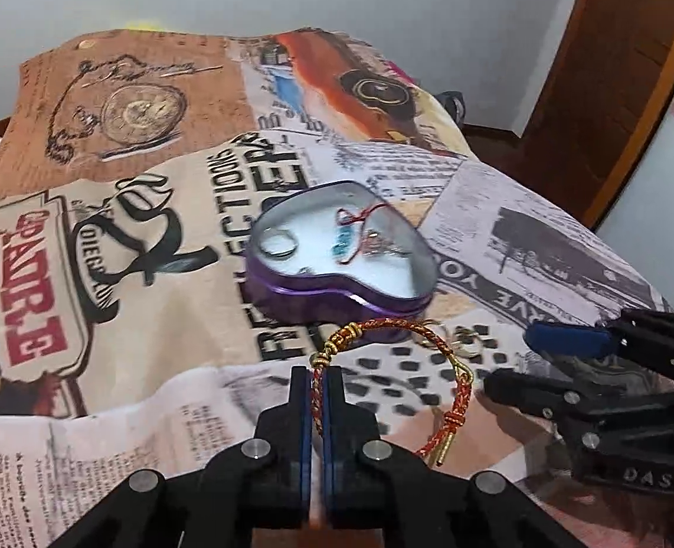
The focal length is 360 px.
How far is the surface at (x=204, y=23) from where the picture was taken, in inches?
40.9 in.
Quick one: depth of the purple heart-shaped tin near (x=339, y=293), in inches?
6.8 in.
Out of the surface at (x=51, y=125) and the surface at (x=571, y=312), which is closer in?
The surface at (x=571, y=312).
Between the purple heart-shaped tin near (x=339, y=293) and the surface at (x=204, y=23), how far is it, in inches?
53.8 in.
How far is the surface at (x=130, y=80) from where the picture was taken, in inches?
16.9 in.
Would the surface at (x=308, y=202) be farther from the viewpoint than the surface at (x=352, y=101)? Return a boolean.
False
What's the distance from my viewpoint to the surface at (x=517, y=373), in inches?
5.9 in.
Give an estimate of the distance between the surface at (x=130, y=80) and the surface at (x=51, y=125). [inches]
5.5 in.
